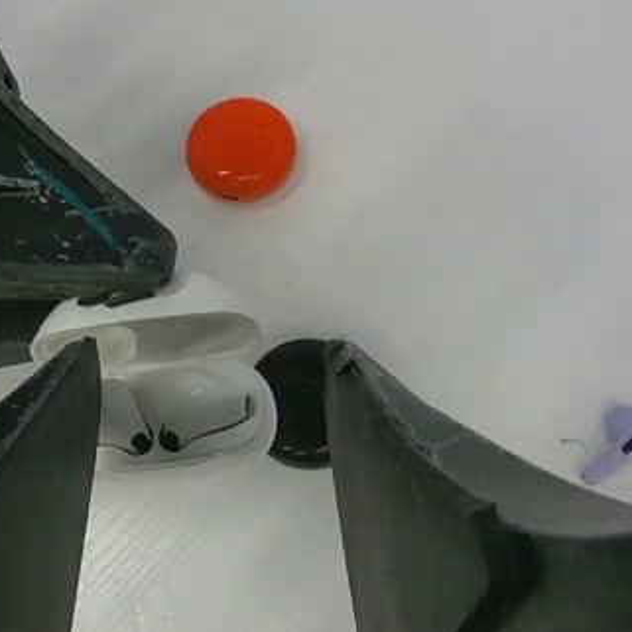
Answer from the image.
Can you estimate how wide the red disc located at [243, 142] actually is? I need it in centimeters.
4.8

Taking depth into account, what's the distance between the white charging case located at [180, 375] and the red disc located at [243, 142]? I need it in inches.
7.6

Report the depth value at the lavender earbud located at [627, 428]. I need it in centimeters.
27.1

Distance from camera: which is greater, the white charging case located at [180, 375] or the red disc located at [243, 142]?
red disc

